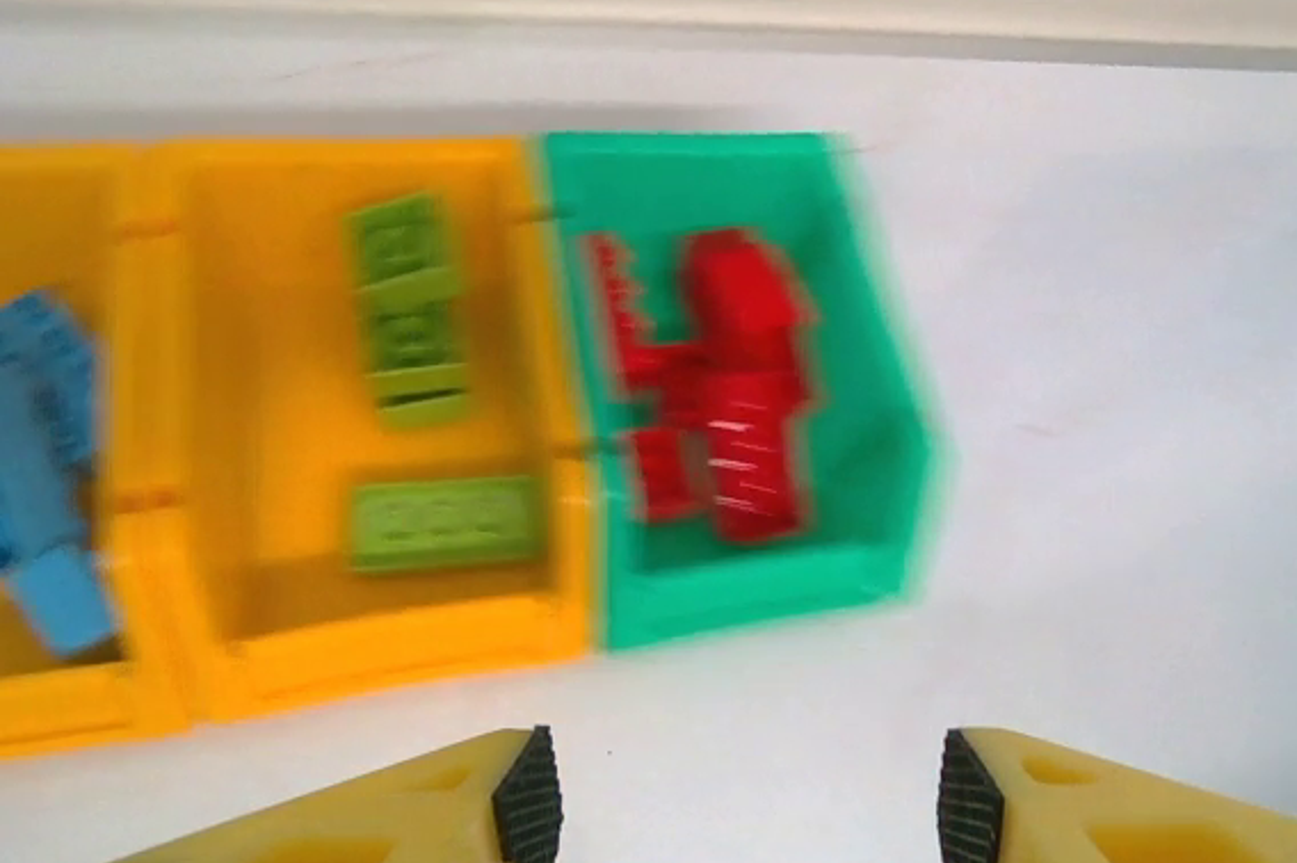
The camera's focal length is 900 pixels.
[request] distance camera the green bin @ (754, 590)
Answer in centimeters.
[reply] 31.7 centimeters
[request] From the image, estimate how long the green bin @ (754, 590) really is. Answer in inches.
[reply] 7.2 inches
